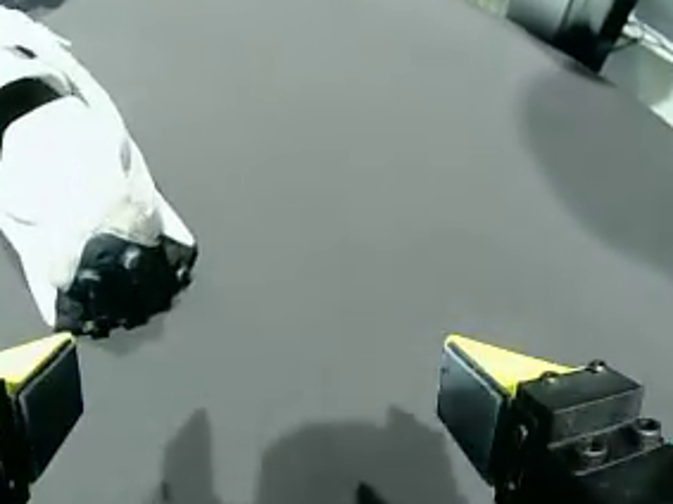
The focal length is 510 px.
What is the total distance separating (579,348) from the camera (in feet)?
0.834

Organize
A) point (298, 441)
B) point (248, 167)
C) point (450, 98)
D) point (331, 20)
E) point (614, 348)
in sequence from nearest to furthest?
point (298, 441), point (614, 348), point (248, 167), point (450, 98), point (331, 20)

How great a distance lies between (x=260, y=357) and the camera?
0.244m

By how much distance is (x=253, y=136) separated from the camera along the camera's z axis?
311 millimetres

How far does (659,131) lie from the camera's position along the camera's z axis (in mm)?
342

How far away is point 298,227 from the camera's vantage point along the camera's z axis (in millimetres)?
282

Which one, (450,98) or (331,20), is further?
(331,20)

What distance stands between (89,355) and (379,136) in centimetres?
21.8

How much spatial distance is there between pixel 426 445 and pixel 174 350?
0.131m

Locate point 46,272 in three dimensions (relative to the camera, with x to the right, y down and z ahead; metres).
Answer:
(-0.121, 0.013, 0.188)

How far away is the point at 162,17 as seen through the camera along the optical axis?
369mm

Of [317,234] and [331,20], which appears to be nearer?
[317,234]

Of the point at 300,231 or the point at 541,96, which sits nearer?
the point at 300,231

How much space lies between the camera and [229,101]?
32.6 centimetres

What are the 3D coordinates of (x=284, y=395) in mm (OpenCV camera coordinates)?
(-24, 70, 235)

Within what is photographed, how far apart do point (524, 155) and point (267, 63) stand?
0.195 m

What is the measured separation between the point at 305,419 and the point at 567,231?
19.0 cm

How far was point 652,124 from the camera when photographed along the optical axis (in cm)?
34.6

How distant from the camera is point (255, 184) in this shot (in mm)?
294

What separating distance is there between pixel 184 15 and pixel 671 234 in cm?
41.5

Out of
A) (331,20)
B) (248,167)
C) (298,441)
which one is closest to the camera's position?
(298,441)

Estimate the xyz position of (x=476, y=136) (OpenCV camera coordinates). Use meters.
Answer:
(0.095, -0.074, 0.323)

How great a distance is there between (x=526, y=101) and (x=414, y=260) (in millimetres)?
166
